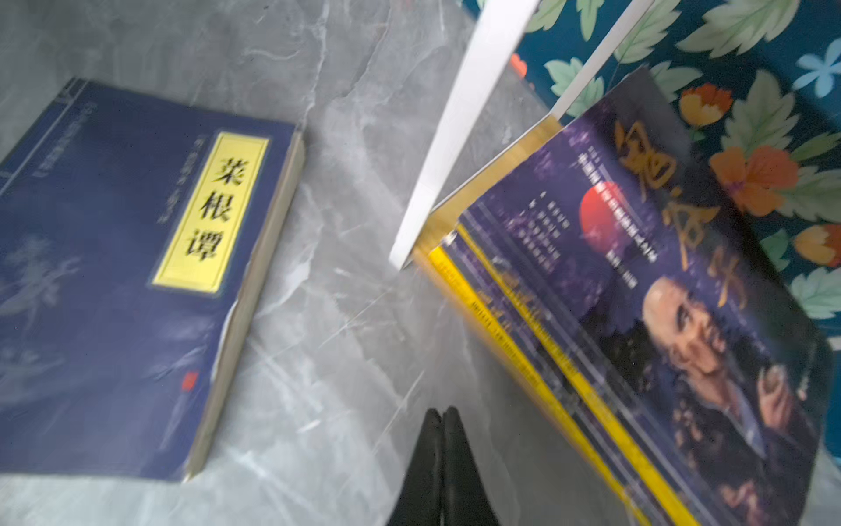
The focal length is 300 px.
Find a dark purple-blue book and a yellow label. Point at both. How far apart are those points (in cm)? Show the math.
Dark purple-blue book: pixel (147, 189), depth ≈ 16.5 cm
Yellow label: pixel (199, 250), depth ≈ 16.1 cm
Offset in the image plane ≈ 4.6 cm
Depth offset = 16.5 − 16.1 = 0.4 cm
Total distance = √(offset in the image plane² + depth offset²) = √(4.6² + 0.4²) = 4.6 cm
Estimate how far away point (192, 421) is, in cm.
13.5
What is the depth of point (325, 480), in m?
0.159
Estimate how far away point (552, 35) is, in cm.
33.9
